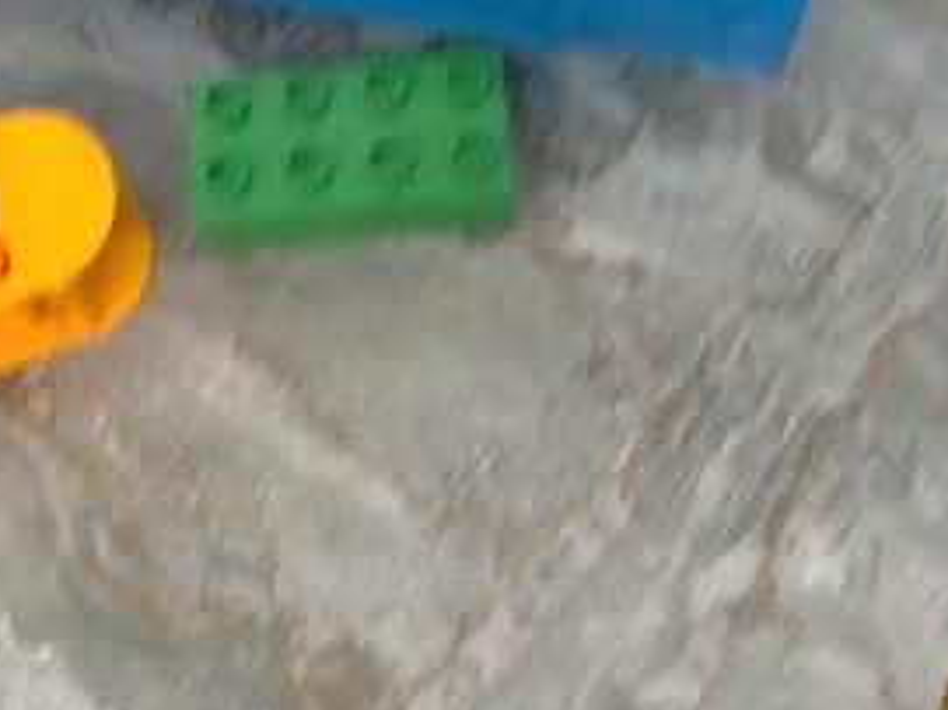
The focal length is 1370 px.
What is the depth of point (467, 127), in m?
0.270
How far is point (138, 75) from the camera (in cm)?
30.5
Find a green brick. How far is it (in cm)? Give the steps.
Position in the image: (383, 148)
Endpoints: (193, 161), (507, 139)
Size in pixels = √((507 - 193)² + (161 - 139)²) = 315 px
Actual size ≈ 6.2 cm
Distance = focal length × actual size / size in pixels = 1370 × 6.2 / 315 = 27.0 cm
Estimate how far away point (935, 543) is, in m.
0.248
